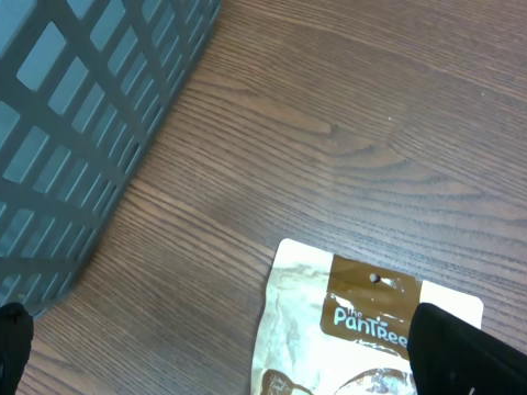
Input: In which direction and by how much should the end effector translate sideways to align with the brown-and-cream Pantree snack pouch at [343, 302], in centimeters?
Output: Best guess: 9.6 centimeters to the right.
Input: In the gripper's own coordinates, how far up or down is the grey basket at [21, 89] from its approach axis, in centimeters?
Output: It's 5.0 centimeters up in the gripper's frame.
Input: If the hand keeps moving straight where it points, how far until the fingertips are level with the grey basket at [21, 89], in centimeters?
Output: 7.3 centimeters forward.
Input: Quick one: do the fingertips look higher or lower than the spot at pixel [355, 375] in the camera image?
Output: In the camera image, the fingertips appear higher than the spot at pixel [355, 375].
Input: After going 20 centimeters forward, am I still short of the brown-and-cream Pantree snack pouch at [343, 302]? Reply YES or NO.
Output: NO
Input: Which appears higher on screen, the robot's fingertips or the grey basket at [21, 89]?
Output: In the camera image, the grey basket at [21, 89] appears higher than the robot's fingertips.
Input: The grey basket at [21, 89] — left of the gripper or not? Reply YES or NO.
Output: YES
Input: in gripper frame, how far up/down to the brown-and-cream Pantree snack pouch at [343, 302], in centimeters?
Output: You'd move 11.4 centimeters down.
